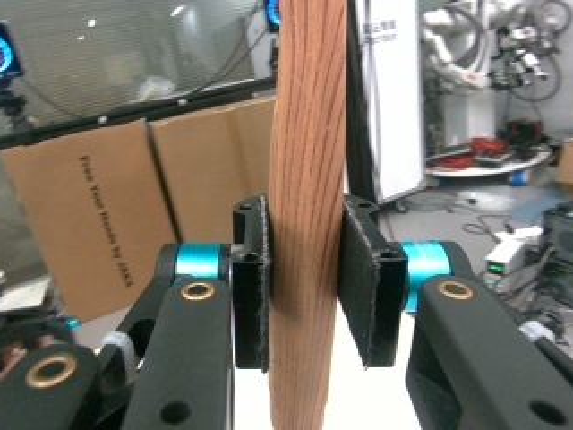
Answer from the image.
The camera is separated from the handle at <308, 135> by 0.1 metres.
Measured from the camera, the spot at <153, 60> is 2.6 metres away.
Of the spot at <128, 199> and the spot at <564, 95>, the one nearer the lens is the spot at <128, 199>.
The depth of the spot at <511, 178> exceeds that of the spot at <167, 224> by 0.7 metres.
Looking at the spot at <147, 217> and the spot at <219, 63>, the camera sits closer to the spot at <147, 217>.
